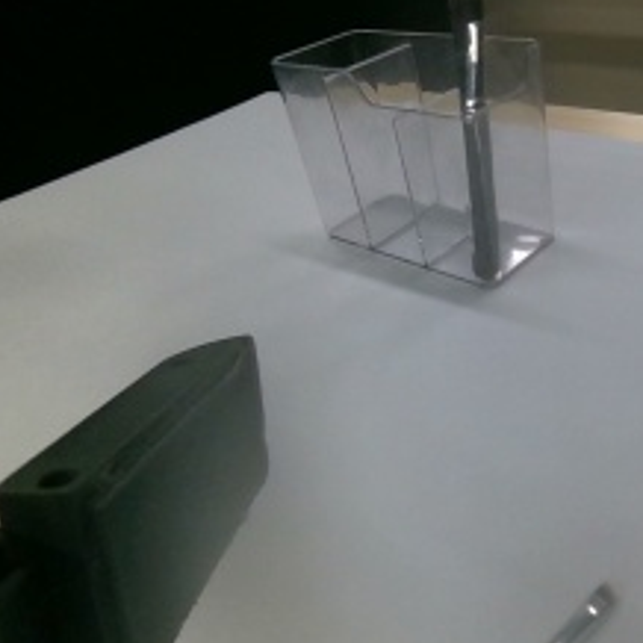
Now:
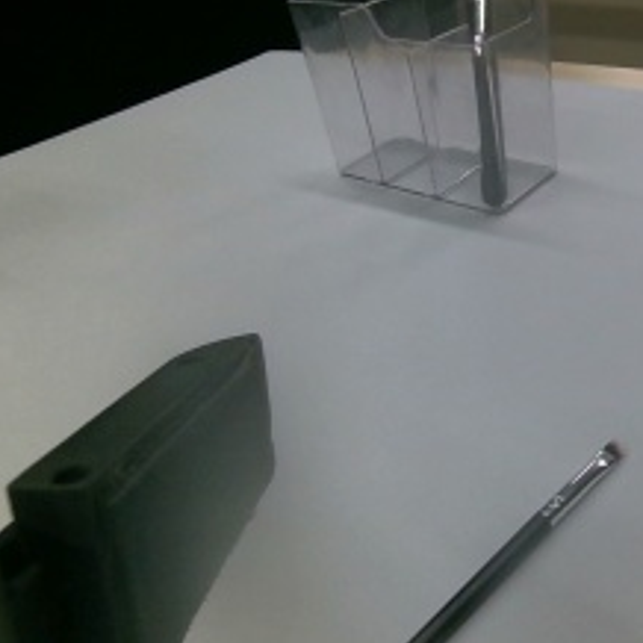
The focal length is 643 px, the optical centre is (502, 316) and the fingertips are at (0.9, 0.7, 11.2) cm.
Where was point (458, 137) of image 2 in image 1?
[450, 196]
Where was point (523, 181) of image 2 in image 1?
[517, 251]
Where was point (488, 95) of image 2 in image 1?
[479, 165]
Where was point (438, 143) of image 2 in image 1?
[428, 201]
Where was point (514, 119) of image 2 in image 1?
[507, 188]
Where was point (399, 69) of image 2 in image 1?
[385, 134]
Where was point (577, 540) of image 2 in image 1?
out of view
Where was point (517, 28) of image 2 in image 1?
[510, 96]
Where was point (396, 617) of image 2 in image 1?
out of view
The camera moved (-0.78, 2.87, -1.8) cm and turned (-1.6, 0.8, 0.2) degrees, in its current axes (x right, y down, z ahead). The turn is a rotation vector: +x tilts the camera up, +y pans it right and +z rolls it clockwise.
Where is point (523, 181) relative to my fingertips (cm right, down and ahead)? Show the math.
In image 1: (517, 251)
Lens distortion: small
Corrected for the turn = (517, 251) rotated by (1.6, -0.8, -0.2) degrees = (508, 233)
Shift in y = 233 − 181 = 52 px
Pixels from centre = 233 − 316 = -83 px
Depth = (focal length × move down − pixels from centre × move ahead) / shift = (643 × 2.87 − (-83) × (-1.8)) / 52 = (1845.41 − 149.4) / 52 = 1696.01 / 52 = 32.6 cm
Right of the camera = (x − centre x) × depth / focal length = (523 − 502) × 32.6 / 643 = 1.1 cm
Down from the camera = (y − centre y) × depth / focal length = (181 − 316) × 32.6 / 643 = -6.8 cm
From the fingertips = (right, down, depth) − fingertips = (1.1, -6.8, 32.6) − (0.9, 0.7, 11.2) = (0.2, -7.5, 21.4) cm
Would the fingertips close on that exact spot? no
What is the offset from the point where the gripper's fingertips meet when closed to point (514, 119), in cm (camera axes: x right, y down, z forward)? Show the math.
In image 1: (507, 188)
Lens distortion: small
Corrected for the turn = (507, 188) rotated by (1.6, -0.8, -0.2) degrees = (498, 169)
Shift in y = 169 − 119 = 50 px
Pixels from centre = 169 − 316 = -147 px
Depth = (focal length × move down − pixels from centre × move ahead) / shift = (643 × 2.87 − (-147) × (-1.8)) / 50 = (1845.41 − 264.6) / 50 = 1580.81 / 50 = 31.6 cm
Right of the camera = (x − centre x) × depth / focal length = (514 − 502) × 31.6 / 643 = 0.6 cm
Down from the camera = (y − centre y) × depth / focal length = (119 − 316) × 31.6 / 643 = -9.7 cm
From the fingertips = (right, down, depth) − fingertips = (0.6, -9.7, 31.6) − (0.9, 0.7, 11.2) = (-0.3, -10.4, 20.4) cm
Would the fingertips close on that exact spot? no
